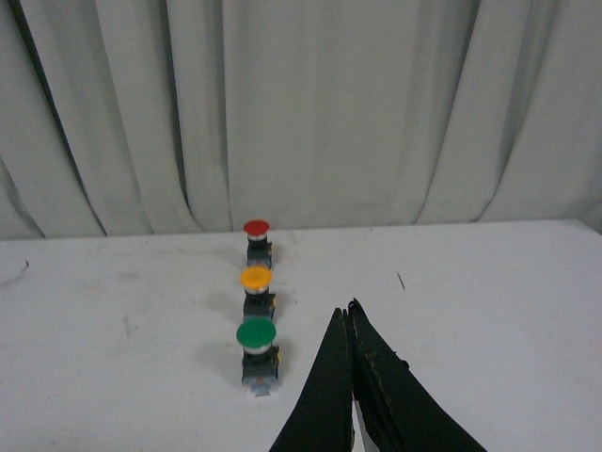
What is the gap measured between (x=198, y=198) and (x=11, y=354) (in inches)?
12.68

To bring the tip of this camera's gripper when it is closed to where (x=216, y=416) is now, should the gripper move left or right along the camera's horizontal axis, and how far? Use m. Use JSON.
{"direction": "left", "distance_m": 0.092}

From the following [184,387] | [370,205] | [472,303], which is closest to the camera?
[184,387]

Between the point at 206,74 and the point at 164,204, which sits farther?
the point at 164,204

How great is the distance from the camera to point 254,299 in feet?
1.438

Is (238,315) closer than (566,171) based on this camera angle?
Yes

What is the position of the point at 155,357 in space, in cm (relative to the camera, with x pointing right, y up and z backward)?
(-17.0, -14.7, -43.1)

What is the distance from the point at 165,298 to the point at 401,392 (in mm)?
503

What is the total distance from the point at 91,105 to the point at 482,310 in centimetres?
61.2

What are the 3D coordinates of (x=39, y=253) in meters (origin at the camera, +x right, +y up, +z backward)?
(-0.444, -0.039, -0.626)

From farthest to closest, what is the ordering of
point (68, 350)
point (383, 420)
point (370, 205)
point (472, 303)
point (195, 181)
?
point (370, 205)
point (195, 181)
point (472, 303)
point (68, 350)
point (383, 420)

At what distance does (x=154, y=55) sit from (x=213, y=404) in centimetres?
44.2

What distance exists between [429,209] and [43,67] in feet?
2.030

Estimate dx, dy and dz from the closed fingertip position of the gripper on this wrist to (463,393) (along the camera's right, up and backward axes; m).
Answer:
(0.159, -0.146, -0.284)

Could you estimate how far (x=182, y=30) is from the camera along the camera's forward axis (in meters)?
0.480

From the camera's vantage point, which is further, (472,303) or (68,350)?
(472,303)

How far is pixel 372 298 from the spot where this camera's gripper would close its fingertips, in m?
0.430

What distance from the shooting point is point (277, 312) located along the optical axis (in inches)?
19.44

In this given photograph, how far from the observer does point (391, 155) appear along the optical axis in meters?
0.592

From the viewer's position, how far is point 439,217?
67.5 cm

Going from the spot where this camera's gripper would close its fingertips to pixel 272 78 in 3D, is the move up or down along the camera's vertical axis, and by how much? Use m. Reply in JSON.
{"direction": "up", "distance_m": 0.232}

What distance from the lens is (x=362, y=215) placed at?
0.664 meters

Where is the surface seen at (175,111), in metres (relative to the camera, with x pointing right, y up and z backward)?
(-0.188, 0.176, -0.553)

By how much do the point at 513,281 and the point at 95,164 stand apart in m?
0.656

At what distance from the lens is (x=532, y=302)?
501 millimetres

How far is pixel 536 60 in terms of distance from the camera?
536 millimetres

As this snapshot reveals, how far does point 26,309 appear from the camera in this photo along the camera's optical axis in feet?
1.661
